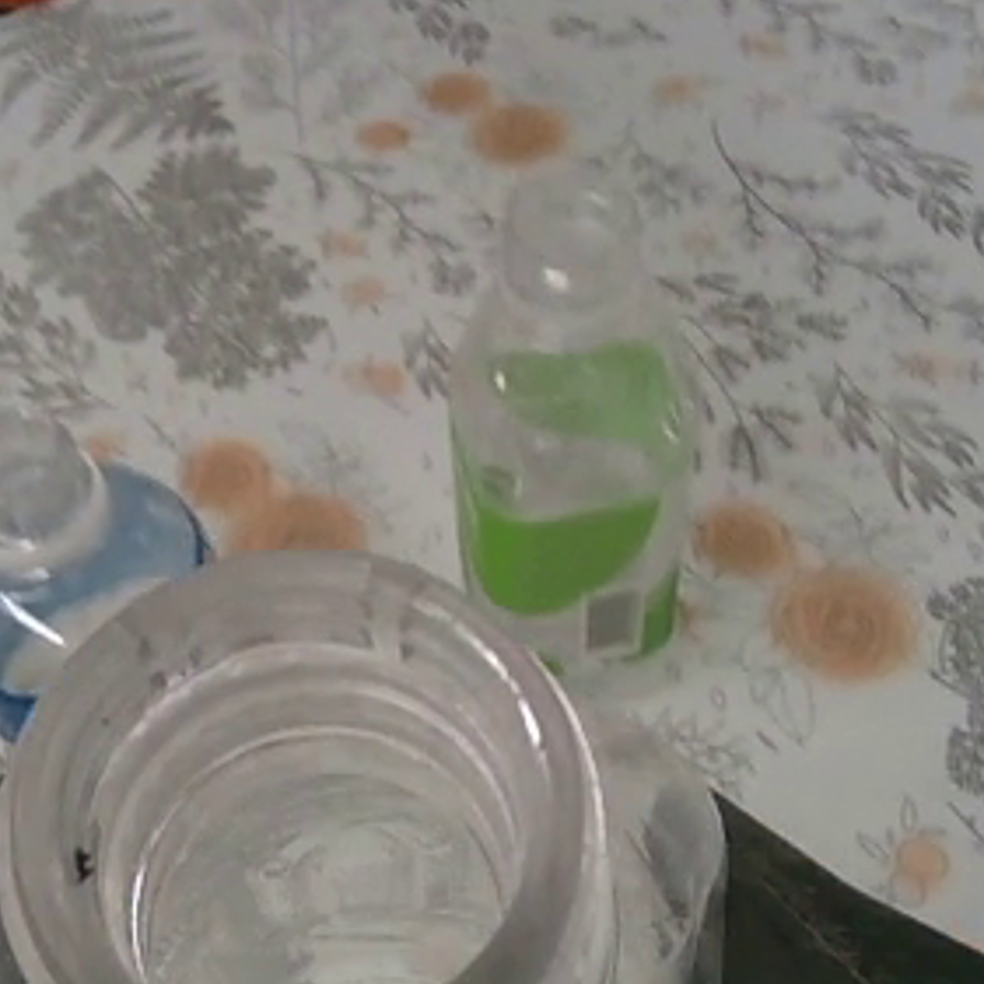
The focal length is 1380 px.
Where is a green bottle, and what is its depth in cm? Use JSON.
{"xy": [569, 372], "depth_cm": 30.7}
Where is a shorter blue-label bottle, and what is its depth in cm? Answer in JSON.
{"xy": [64, 537], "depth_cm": 28.2}
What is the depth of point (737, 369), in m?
0.48
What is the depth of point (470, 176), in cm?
55.1
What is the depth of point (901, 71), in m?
0.56
